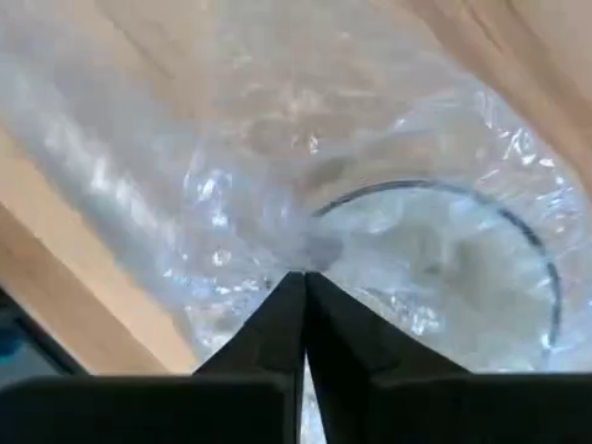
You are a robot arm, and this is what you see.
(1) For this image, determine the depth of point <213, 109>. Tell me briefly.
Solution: Close to 21.2 centimetres.
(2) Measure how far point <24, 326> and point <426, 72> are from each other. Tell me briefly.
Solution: 29.7 centimetres
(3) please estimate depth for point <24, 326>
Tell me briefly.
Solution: Estimated at 26.3 centimetres.
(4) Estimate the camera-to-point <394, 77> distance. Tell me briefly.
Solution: The depth is 20.1 centimetres.
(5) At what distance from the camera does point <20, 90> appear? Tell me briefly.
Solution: Roughly 21.7 centimetres from the viewpoint.
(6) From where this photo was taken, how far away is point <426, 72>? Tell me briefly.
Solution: 19.9 centimetres, roughly.
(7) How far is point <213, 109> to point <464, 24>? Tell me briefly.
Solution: Best guess: 12.8 centimetres.
